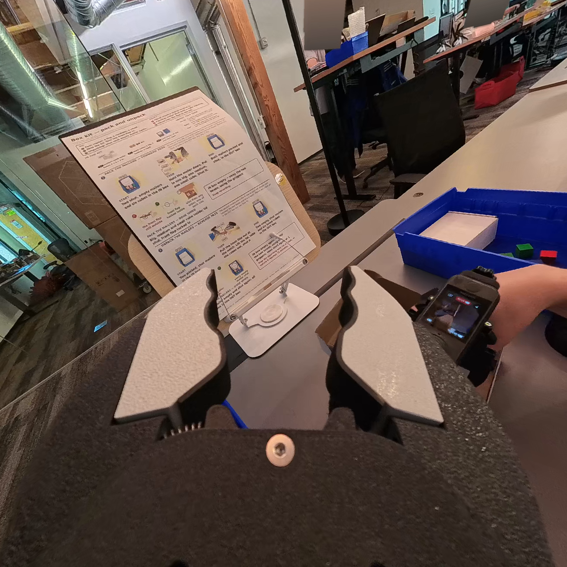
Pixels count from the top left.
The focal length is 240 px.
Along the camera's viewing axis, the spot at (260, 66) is 248 centimetres out.
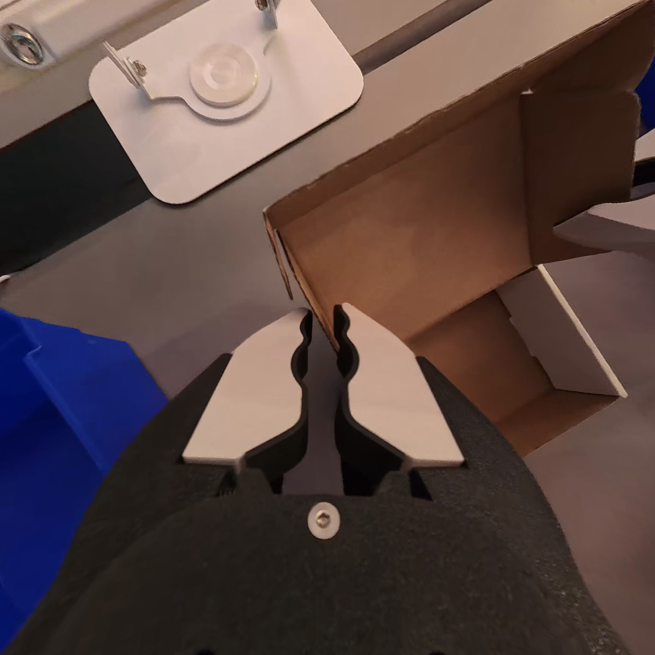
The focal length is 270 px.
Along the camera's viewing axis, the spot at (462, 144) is 16 centimetres out.
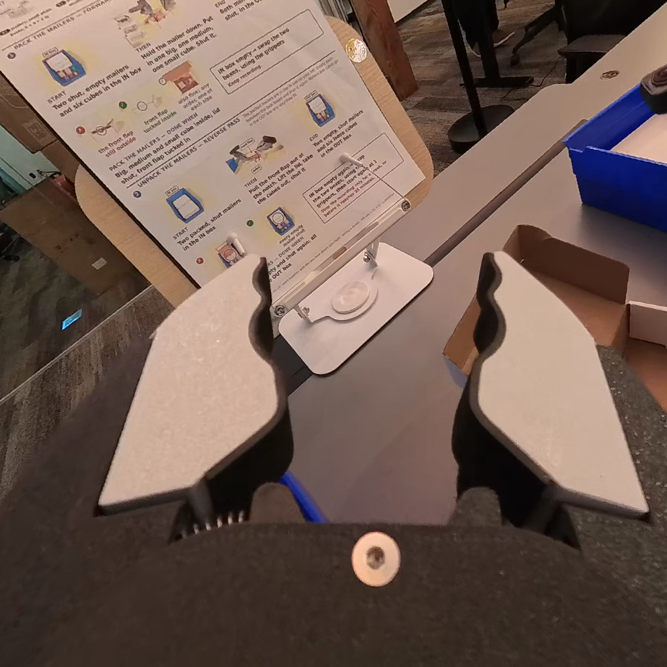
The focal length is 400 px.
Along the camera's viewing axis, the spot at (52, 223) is 279 centimetres out.
